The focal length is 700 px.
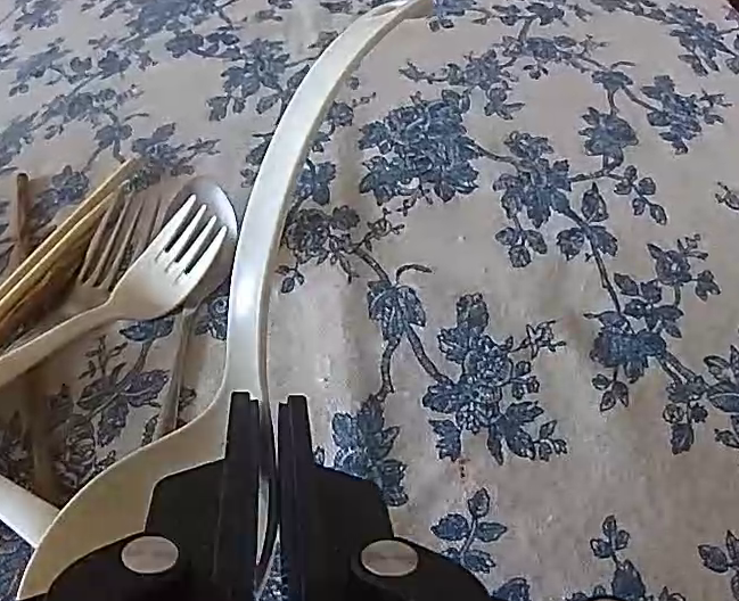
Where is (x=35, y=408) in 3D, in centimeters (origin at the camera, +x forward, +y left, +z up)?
(20.7, 10.7, -3.7)

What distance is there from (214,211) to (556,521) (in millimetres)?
156

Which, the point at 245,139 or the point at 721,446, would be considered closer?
the point at 721,446

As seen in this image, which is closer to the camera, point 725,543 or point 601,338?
point 725,543

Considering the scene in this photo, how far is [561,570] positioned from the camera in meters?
0.167

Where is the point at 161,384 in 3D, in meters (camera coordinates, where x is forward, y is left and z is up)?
(0.212, 0.065, -0.027)

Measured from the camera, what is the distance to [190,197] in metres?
0.256

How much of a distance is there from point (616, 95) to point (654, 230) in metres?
0.084

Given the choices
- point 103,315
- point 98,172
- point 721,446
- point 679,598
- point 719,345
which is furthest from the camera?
point 98,172

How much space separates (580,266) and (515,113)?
0.088 m

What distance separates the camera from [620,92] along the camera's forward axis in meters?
0.290

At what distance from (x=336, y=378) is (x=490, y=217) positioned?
83 millimetres

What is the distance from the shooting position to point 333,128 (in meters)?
0.286

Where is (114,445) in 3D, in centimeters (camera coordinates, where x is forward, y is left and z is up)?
(19.9, 7.5, -4.5)

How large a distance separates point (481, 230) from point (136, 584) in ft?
0.627

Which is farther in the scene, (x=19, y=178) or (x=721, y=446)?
(x=19, y=178)

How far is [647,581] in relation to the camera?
16.2 cm

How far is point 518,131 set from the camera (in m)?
0.277

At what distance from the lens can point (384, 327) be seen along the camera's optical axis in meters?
0.220

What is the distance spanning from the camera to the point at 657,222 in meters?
0.239

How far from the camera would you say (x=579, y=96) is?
0.950 feet

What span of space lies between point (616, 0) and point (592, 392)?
0.249 m

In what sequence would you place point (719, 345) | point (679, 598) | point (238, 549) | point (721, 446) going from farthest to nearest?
point (719, 345), point (721, 446), point (679, 598), point (238, 549)
